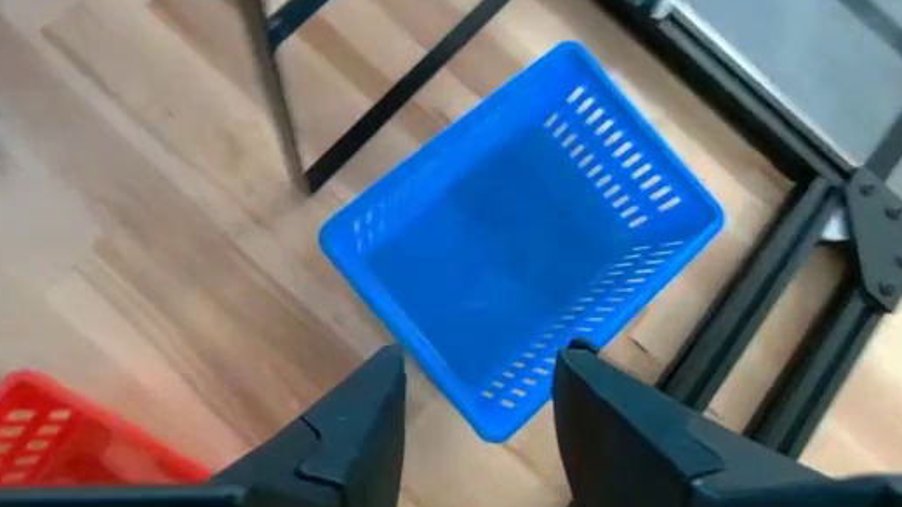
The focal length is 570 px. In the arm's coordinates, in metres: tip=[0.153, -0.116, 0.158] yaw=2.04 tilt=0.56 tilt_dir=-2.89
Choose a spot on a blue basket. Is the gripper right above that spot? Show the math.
Blue basket: pixel (523, 287)
Spot straight below the gripper: (402, 374)
Offset right in the image: about 0.065 m
Offset up in the image: about 0.047 m
Image right, in the arm's axes = (cos(yaw), sin(yaw)) = (cos(2.04), sin(2.04)) = (-0.452, 0.892)
Image up, in the arm's axes = (-sin(yaw), cos(yaw)) = (-0.892, -0.452)
Move = offset right * image right + offset up * image up = 0.065 * (-0.452, 0.892) + 0.047 * (-0.892, -0.452) = (-0.071, 0.037) m
Target = tip + move = (0.153, -0.116) + (-0.071, 0.037) = (0.082, -0.079) m
Length of the move = sqrt((-0.071)^2 + 0.037^2) = 0.080 m
Lined up (within 0.02 m)? 0.080 >= 0.02, so no
